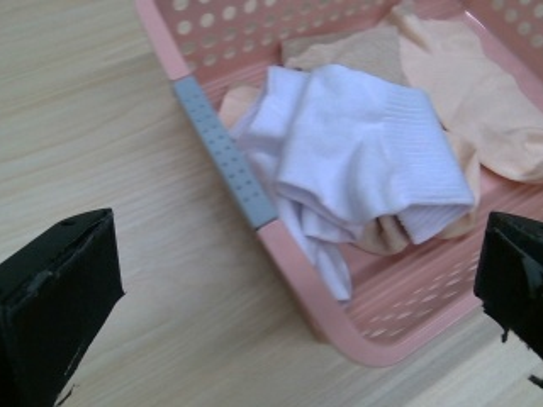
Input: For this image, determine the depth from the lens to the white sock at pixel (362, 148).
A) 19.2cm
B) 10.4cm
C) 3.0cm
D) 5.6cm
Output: A)
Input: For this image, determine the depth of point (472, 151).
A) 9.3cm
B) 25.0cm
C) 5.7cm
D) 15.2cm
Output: B)
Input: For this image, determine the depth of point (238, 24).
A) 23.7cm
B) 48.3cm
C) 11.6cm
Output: A)
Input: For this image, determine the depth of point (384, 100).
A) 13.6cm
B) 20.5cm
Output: B)
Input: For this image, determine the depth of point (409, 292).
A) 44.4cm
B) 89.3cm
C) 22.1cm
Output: C)
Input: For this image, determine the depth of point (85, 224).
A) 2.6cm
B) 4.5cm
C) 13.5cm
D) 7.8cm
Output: D)
